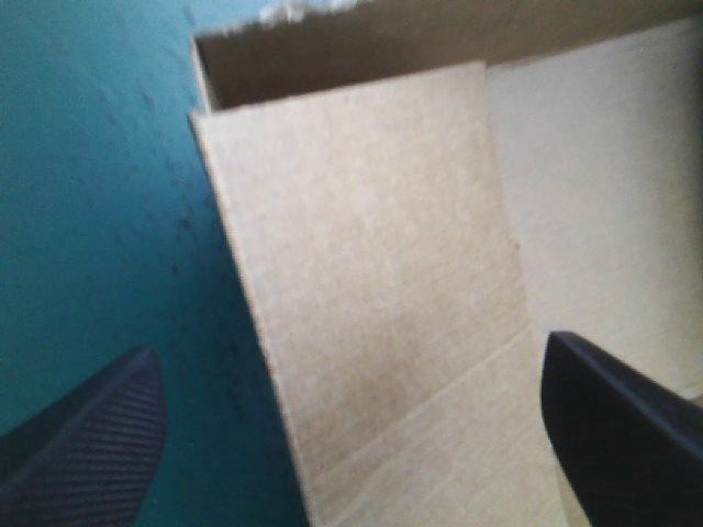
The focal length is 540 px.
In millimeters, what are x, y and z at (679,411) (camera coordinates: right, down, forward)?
(51, 27, 84)

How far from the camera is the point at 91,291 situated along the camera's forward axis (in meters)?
0.22

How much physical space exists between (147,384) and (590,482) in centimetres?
8.6

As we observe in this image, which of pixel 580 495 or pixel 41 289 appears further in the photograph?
pixel 41 289

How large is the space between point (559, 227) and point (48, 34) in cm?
22.7

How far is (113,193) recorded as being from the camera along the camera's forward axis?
22.0 centimetres

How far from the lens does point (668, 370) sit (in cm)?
26.5

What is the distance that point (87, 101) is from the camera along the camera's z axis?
215mm

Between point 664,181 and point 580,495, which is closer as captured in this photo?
point 580,495

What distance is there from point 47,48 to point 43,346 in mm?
118

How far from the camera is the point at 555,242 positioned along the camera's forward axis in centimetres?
24.9

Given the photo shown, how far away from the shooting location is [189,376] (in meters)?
0.23

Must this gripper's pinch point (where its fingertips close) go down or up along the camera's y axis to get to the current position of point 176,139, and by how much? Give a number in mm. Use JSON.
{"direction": "up", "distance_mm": 71}

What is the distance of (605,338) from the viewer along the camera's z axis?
258 millimetres

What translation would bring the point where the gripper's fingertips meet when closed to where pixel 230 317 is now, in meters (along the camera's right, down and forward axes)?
(-0.052, 0.003, 0.112)

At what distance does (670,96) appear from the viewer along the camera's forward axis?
0.25 meters

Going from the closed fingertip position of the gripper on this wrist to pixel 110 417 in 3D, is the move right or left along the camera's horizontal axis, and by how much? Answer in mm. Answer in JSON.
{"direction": "left", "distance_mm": 43}

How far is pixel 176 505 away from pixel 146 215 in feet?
0.41

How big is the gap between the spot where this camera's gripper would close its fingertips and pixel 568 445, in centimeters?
4.5

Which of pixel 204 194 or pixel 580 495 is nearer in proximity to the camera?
pixel 580 495

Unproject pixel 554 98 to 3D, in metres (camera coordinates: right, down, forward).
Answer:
(0.091, -0.061, 0.242)

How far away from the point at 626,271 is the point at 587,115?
7.5 centimetres

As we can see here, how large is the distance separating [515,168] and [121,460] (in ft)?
0.65

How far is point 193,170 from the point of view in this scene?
22.4cm

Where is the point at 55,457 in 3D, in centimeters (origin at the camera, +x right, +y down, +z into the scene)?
(-4.2, 3.2, 7.9)
